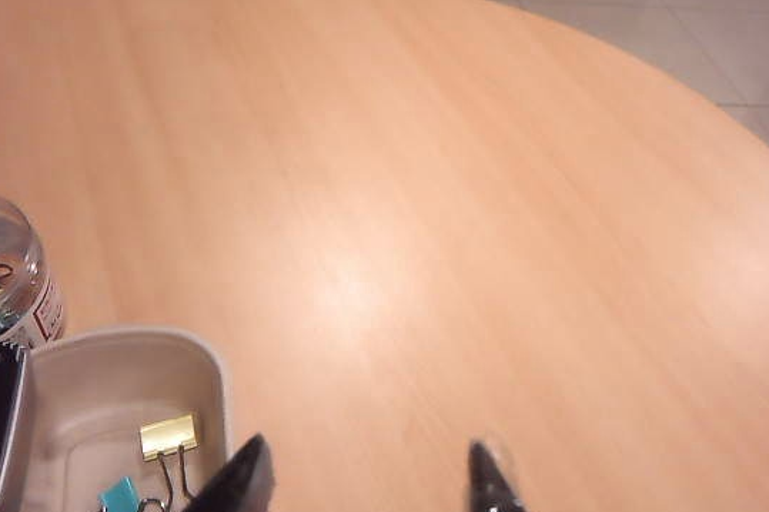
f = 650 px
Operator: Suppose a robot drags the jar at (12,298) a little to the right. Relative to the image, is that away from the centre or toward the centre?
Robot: toward the centre
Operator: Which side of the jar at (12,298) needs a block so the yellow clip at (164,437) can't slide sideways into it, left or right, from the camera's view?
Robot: right
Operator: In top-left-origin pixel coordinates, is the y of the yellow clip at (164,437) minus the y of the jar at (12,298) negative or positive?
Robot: positive
